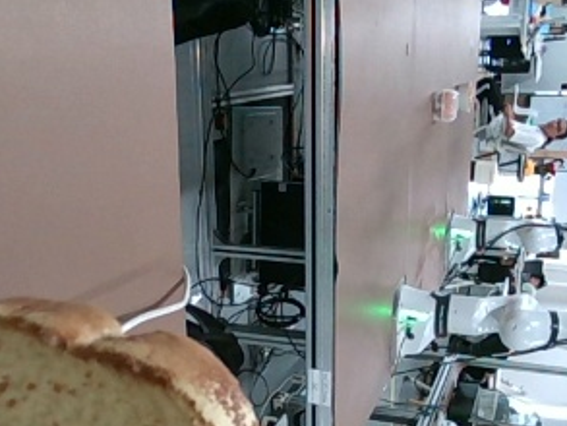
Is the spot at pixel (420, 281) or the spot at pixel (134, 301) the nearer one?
It's the spot at pixel (134, 301).
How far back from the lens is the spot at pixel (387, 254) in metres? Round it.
That's 1.9m.
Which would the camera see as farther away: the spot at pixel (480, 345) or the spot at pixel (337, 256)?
That's the spot at pixel (480, 345).
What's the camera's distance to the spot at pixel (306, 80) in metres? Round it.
Roughly 1.4m.
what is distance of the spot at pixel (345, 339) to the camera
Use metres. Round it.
1.6m from the camera.
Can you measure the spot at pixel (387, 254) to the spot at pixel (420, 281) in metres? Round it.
Just about 0.5m.
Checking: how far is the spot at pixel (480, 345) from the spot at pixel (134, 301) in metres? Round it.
Approximately 1.7m.
